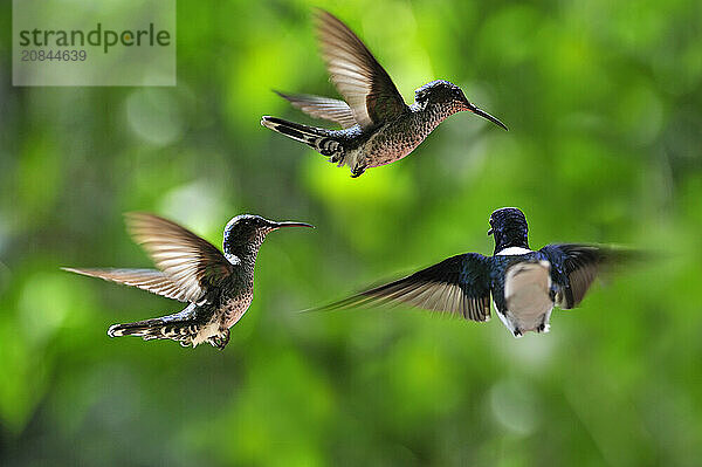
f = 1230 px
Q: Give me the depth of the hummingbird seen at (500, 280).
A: Close to 58.9 centimeters.
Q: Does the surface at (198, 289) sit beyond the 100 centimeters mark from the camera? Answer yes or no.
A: no
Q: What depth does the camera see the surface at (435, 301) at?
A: It's 60.4 centimeters away.
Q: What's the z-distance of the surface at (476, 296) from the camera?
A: Depth: 61.1 centimeters.
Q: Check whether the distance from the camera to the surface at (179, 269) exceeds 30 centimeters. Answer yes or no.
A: yes
